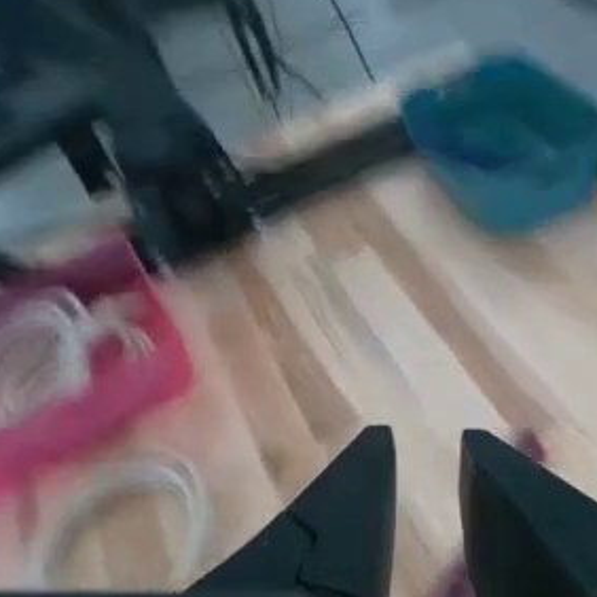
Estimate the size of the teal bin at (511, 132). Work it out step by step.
Actual span ≈ 16.2 cm
Opposite edges: (437, 178), (596, 104)
Span in the image = sqrt((596 - 437)^2 + (178 - 104)^2) = 175 px
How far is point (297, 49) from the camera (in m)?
3.17
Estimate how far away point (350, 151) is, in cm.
79.5
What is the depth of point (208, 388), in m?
0.61
